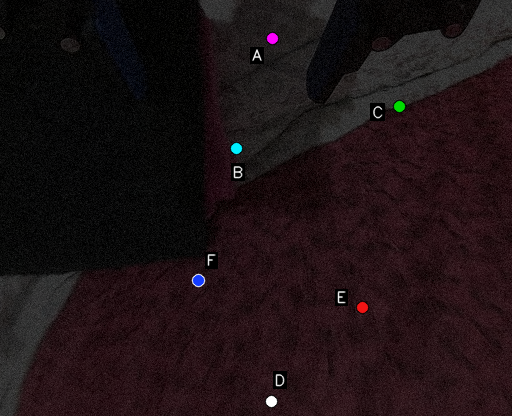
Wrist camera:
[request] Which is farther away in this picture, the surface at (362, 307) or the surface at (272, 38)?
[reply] surface at (272, 38)
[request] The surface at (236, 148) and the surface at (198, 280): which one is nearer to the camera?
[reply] surface at (198, 280)
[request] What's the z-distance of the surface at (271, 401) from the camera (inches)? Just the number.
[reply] 4.0
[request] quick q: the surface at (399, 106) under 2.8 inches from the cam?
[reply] no
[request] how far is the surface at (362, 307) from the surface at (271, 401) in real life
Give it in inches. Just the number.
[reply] 2.3
